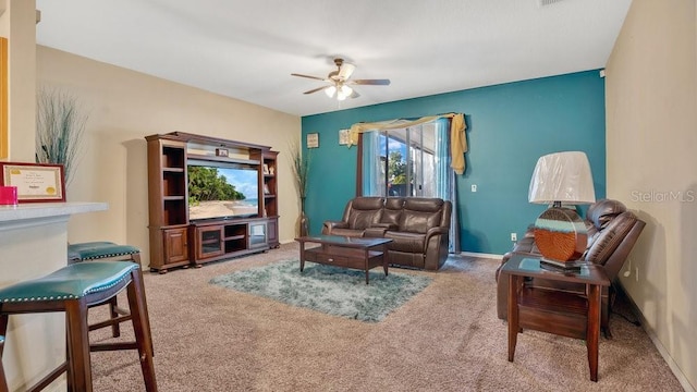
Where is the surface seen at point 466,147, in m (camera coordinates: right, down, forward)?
(1.84, -0.75, 5.09)

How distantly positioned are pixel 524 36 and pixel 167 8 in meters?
3.39

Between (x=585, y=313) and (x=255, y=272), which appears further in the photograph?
(x=255, y=272)

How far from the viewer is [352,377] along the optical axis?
179cm

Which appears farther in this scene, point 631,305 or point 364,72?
point 364,72

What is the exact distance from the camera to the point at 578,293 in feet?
7.18

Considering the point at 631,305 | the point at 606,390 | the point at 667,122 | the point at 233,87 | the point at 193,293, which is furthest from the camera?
the point at 233,87

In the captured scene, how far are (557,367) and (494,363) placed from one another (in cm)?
33

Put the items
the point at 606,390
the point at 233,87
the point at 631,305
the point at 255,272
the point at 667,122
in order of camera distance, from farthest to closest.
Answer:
the point at 233,87 → the point at 255,272 → the point at 631,305 → the point at 667,122 → the point at 606,390

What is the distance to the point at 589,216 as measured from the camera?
11.2 ft

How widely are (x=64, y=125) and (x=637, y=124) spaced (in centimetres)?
546

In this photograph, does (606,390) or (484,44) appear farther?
(484,44)

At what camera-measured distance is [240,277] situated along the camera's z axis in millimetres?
3848

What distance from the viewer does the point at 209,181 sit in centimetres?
479

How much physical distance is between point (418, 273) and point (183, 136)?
3.51 meters

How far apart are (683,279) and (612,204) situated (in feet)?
3.55

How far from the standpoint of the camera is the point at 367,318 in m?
2.58

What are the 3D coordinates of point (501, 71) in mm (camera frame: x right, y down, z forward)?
(2020, -1646, 4324)

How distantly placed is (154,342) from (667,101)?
364 cm

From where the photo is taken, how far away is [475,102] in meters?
5.04

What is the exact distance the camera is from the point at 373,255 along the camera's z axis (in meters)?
3.67

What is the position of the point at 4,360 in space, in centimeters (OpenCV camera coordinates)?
(-135, 65, 129)

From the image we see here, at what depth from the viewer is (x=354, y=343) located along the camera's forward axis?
2.18m
